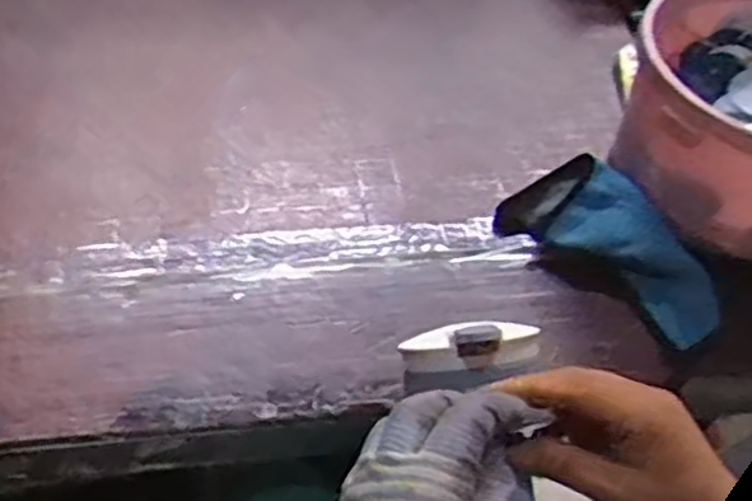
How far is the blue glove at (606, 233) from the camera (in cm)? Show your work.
Endpoints: (507, 197), (716, 329)
Actual size ≈ 19.4 cm
Size in pixels = √((716 - 507)² + (329 - 197)²) = 247 px
Focal length ≈ 890 px
Distance from the camera = focal length · actual size / size in pixels = 890 · 19.4 / 247 = 69.9 cm
